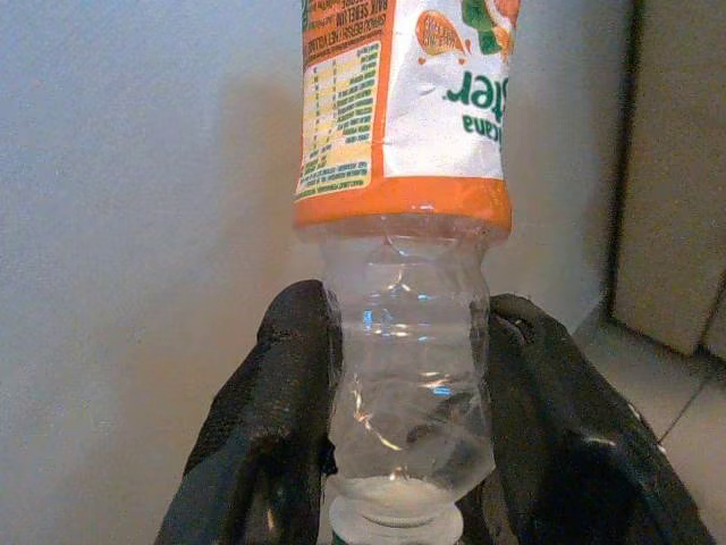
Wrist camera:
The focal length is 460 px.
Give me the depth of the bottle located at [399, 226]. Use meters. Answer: 0.082 meters
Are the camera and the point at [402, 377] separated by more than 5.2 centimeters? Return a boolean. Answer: True
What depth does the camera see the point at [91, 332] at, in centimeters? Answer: 22.1 centimeters
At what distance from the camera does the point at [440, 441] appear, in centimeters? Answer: 8.9 centimeters
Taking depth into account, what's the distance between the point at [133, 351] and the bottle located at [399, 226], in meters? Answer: 0.209 meters
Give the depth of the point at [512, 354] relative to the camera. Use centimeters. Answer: 8.0 centimeters
